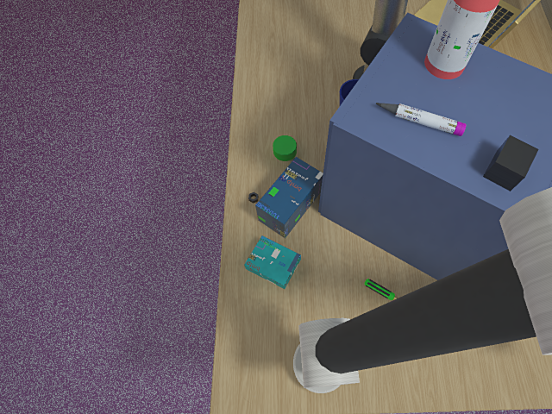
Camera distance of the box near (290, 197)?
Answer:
0.770 m
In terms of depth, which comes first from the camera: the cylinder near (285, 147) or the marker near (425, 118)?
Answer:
the marker
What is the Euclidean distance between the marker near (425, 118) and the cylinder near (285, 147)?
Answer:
0.389 m
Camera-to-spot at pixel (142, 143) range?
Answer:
1.964 m
